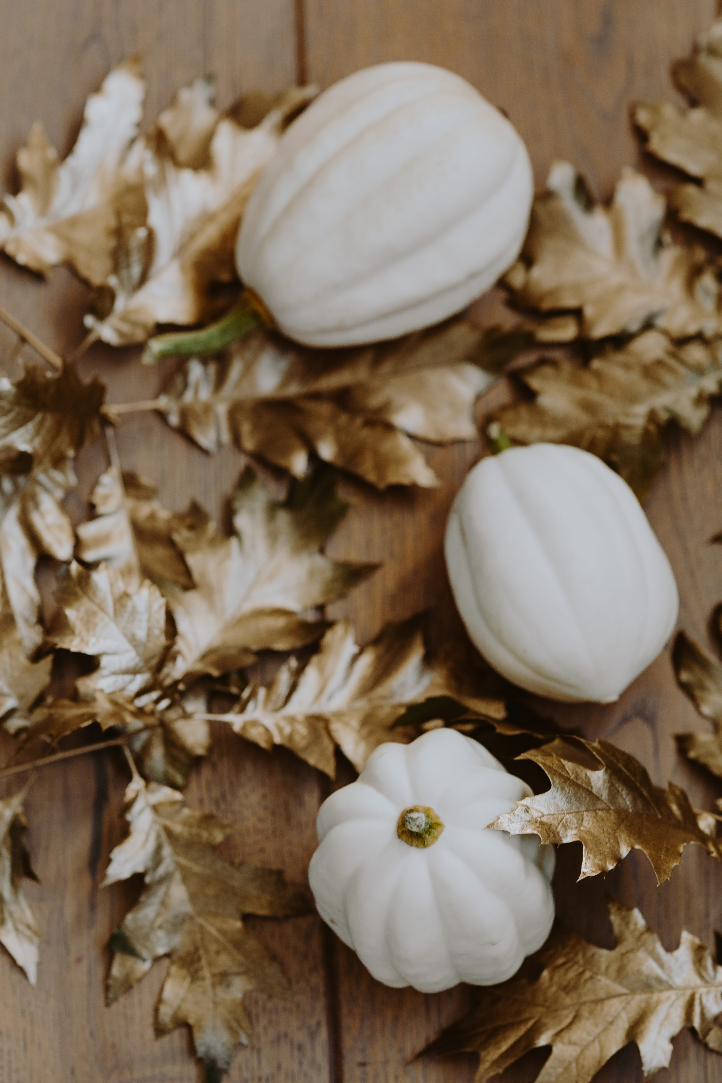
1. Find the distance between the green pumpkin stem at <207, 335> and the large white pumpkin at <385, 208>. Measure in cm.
8.4 cm
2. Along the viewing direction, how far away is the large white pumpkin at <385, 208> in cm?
51.0 cm
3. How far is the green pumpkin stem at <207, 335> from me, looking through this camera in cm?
53.6 cm
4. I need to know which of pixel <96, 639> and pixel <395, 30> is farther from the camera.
Pixel <395, 30>
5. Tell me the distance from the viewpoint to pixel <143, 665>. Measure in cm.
50.4 cm
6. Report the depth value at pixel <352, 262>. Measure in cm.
51.4 cm
